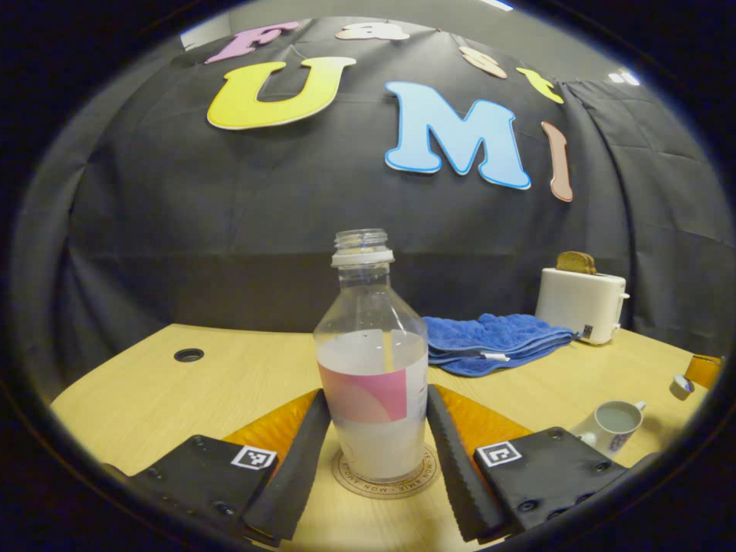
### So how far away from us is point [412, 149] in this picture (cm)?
43.2cm

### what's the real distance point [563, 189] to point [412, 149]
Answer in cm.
49.3cm

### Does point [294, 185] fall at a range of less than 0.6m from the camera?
yes

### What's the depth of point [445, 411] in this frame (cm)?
10.1cm

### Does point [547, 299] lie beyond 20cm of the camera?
yes

